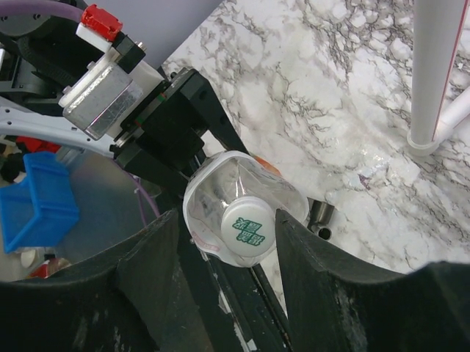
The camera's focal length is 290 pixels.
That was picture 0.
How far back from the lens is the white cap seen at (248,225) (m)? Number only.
0.149
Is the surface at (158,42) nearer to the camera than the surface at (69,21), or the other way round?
surface at (69,21)
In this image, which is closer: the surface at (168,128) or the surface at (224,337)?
surface at (168,128)
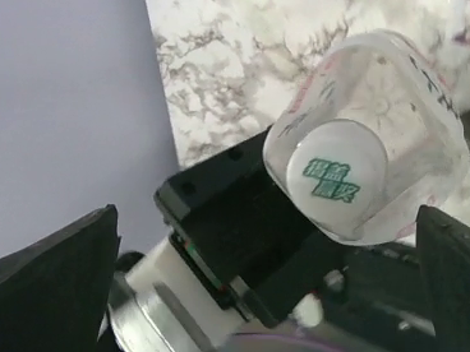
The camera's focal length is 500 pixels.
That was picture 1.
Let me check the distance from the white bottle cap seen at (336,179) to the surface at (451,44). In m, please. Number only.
0.309
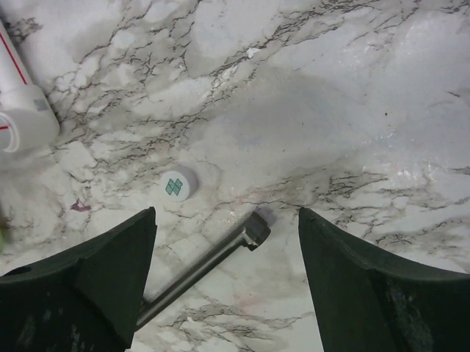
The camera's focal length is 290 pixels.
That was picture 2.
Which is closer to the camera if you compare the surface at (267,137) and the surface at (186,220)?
surface at (267,137)
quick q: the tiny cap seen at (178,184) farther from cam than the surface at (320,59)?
Yes.
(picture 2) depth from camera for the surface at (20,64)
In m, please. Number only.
0.248
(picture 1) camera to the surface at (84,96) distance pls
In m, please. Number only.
0.780
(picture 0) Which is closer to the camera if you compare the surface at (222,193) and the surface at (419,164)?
surface at (222,193)
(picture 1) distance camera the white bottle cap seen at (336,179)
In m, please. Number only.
0.154
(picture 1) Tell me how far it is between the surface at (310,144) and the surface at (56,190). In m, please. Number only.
0.684
